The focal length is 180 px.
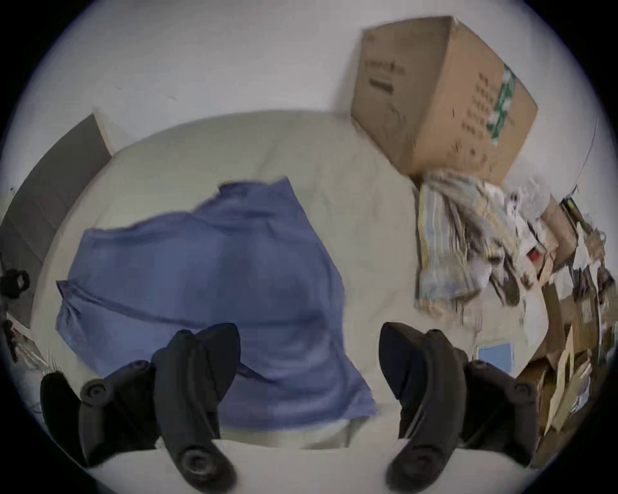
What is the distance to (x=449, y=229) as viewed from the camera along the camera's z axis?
1.015 ft

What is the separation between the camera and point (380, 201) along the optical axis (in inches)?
14.60

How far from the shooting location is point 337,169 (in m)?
0.424

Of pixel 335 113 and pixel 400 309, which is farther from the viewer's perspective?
pixel 335 113

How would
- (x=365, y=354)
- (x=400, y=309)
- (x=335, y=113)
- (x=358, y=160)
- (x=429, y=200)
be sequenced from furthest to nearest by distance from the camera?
(x=335, y=113)
(x=358, y=160)
(x=429, y=200)
(x=400, y=309)
(x=365, y=354)

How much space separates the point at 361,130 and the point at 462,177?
1.528 ft

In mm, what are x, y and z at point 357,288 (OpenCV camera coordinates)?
(70, 61, 257)

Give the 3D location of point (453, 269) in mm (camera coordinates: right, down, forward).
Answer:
(254, 39, 254)

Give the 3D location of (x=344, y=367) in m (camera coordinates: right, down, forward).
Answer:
(0.044, 0.148, 0.191)

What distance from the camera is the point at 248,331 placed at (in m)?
0.195

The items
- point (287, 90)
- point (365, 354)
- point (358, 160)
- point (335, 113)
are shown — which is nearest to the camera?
point (365, 354)

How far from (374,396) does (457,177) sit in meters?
0.477

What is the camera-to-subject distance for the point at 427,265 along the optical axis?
10.81 inches

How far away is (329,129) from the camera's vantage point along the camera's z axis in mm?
594

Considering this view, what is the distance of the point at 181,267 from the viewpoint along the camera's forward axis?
0.240 m

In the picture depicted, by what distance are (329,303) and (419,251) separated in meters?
0.206

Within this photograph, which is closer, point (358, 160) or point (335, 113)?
point (358, 160)

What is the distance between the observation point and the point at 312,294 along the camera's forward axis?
23.7 cm

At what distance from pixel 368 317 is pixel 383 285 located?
0.058 metres

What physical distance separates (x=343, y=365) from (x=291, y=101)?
1023 millimetres

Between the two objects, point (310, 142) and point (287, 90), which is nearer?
point (310, 142)

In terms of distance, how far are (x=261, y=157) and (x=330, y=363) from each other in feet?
1.571

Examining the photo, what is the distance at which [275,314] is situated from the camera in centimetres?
21.5
